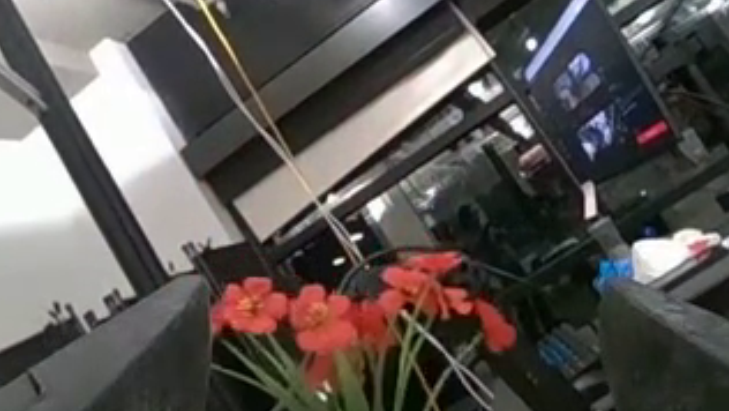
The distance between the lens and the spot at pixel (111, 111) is 353.7 cm.
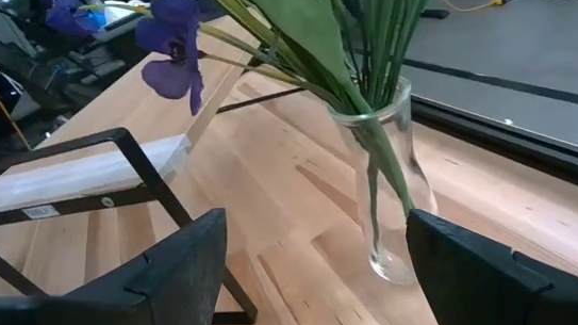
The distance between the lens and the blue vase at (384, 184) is 20.5 cm.
